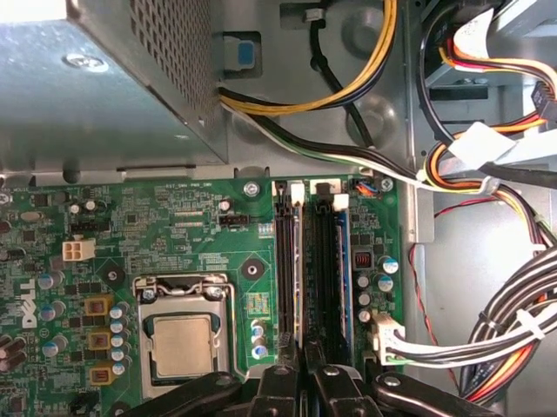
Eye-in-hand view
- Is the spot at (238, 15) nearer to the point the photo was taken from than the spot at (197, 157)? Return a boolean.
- false
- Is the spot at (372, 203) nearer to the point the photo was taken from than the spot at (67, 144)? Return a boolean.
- false
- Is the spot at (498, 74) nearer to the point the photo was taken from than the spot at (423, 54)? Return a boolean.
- false
